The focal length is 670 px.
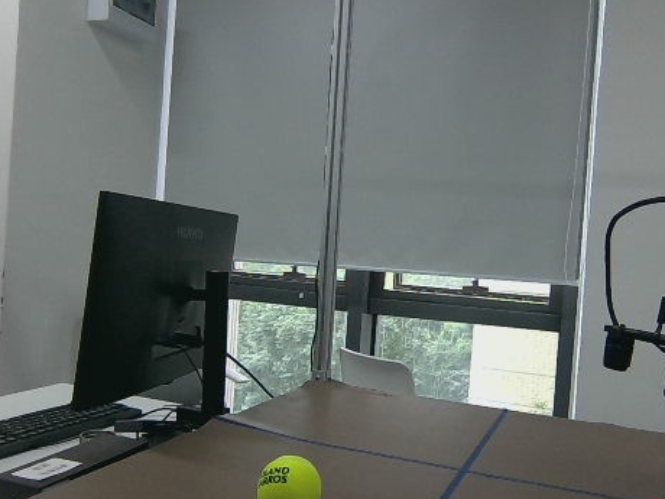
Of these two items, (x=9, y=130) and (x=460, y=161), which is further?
(x=460, y=161)

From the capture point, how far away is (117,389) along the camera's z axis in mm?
1028

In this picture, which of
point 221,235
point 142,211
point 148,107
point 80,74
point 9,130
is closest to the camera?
point 142,211

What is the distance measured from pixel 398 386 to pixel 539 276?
743 mm

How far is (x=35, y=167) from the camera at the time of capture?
224.4 centimetres

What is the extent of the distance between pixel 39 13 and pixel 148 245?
154.1 centimetres

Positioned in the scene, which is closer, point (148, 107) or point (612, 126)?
point (612, 126)

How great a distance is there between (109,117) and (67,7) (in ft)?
1.31

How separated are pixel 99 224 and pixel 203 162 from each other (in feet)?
6.37

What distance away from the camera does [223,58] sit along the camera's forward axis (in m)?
2.82

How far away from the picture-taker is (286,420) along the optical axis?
3.559 feet

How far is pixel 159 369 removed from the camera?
3.761 ft

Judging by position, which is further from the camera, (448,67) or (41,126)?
(448,67)

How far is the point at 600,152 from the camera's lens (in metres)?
2.26

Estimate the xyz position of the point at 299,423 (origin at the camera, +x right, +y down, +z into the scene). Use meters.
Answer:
(-0.052, 0.278, 1.071)

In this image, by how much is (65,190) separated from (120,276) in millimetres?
1520

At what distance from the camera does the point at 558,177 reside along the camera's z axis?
2377mm

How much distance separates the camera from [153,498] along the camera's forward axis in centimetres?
74.4

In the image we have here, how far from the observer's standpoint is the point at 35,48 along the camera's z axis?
2221 mm

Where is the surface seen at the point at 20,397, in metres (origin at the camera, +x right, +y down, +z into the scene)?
(-0.696, 0.330, 1.520)

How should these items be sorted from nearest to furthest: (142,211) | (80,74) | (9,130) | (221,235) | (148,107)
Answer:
(142,211) → (221,235) → (9,130) → (80,74) → (148,107)

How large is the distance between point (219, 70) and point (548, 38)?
1318 millimetres

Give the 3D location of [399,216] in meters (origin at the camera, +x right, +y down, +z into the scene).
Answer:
(0.257, -0.127, 2.558)
